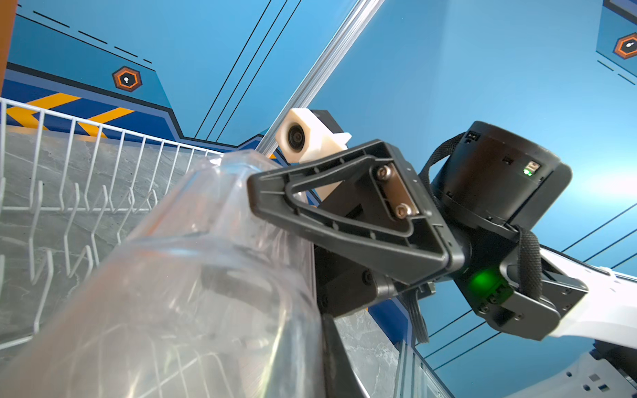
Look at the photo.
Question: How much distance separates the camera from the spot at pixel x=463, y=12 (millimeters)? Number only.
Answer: 586

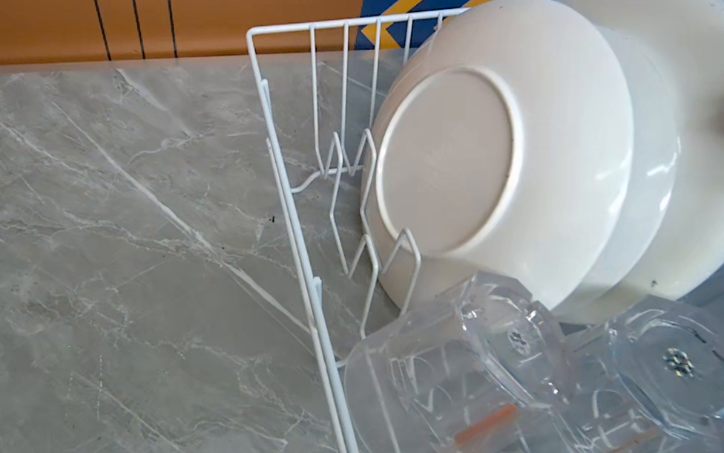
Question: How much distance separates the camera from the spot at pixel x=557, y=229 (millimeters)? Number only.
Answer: 279

